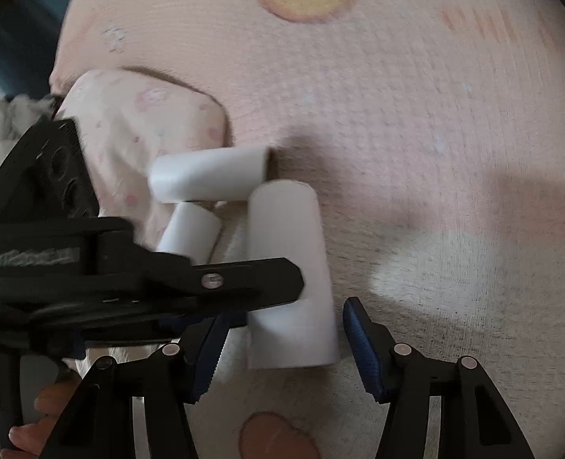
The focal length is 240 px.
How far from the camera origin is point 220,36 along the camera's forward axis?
151mm

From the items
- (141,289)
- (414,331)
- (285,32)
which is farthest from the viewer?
(285,32)

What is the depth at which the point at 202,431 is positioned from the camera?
0.118 metres

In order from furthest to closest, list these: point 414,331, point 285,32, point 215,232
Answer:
1. point 215,232
2. point 285,32
3. point 414,331

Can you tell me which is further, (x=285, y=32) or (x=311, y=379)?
(x=285, y=32)

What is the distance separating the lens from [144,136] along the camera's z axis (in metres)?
0.195

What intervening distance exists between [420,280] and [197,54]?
25.2 cm

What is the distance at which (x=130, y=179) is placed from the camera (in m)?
0.190

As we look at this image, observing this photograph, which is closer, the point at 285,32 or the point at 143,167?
the point at 285,32

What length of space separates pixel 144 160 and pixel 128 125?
0.151ft

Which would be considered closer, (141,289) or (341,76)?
(141,289)

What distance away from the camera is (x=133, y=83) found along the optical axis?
0.192m

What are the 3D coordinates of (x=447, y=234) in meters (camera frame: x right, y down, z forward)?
(0.085, 0.002, 0.105)

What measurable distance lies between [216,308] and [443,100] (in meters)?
0.157

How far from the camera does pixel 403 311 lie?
10.1 centimetres

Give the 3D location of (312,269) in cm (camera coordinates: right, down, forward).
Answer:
(1.4, 1.9, 11.3)

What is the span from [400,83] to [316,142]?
0.074 m

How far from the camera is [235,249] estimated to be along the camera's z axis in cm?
17.8

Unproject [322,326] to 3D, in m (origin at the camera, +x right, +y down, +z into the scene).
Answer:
(0.018, 0.044, 0.103)

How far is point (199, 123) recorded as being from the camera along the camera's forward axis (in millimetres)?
204

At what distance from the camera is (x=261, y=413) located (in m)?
0.110

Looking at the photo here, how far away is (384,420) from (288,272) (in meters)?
0.084

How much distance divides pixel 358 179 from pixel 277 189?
0.055 metres
